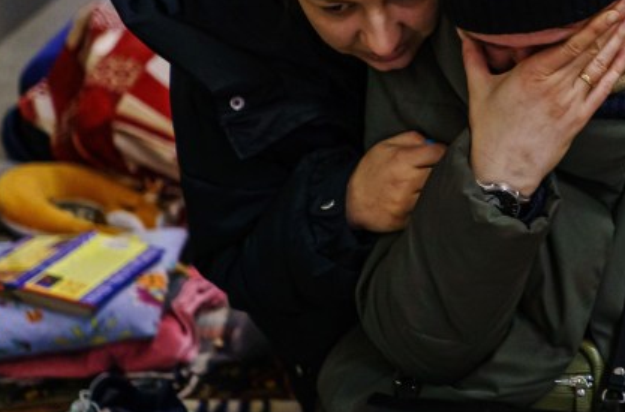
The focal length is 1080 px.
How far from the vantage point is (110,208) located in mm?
3071

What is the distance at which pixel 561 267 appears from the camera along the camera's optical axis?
126 centimetres

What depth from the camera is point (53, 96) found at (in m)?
3.23

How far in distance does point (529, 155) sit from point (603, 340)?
0.30 m

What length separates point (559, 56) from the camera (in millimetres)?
1138

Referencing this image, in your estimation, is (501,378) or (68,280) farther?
(68,280)

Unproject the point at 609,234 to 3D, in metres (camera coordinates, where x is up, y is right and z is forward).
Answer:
(-0.04, 0.35, 1.25)

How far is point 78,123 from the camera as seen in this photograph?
9.91ft

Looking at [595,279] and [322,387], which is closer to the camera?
[595,279]

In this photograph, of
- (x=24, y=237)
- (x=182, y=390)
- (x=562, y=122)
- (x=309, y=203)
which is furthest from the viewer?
(x=24, y=237)

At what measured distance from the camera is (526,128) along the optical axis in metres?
1.14

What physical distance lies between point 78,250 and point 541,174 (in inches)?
64.4

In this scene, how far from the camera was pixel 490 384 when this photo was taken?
131 centimetres

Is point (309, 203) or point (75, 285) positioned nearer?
point (309, 203)

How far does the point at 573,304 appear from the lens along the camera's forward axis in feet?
4.12

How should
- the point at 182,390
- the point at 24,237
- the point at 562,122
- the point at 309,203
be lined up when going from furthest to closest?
1. the point at 24,237
2. the point at 182,390
3. the point at 309,203
4. the point at 562,122

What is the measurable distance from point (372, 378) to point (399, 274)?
0.23 meters

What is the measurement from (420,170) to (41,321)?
1.39 metres

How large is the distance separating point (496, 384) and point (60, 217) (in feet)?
6.12

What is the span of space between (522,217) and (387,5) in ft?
0.97

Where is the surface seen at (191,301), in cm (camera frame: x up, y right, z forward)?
(-22, -28, 262)

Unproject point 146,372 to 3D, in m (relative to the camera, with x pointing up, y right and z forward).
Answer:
(-0.37, -0.36, 2.49)

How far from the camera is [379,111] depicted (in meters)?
1.39
